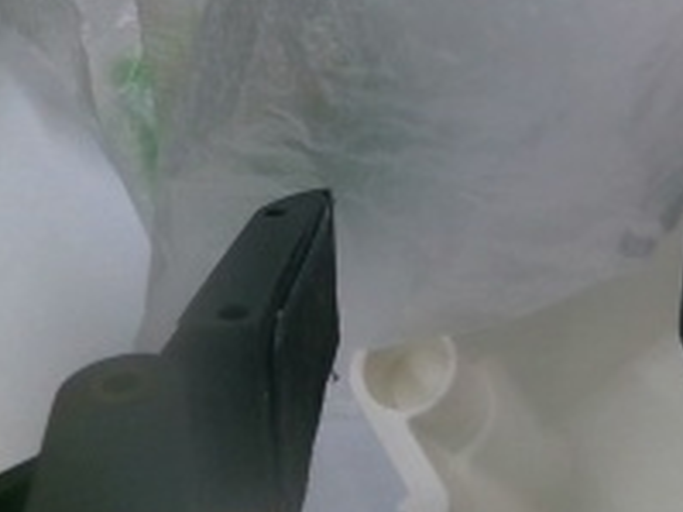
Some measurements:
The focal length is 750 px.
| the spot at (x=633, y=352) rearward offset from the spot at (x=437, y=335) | 5.4 centimeters. |
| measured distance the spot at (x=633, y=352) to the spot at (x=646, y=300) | 1.7 centimeters. |
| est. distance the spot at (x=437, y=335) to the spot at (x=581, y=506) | 7.9 centimeters. |
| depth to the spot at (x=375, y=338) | 13.1 centimeters. |
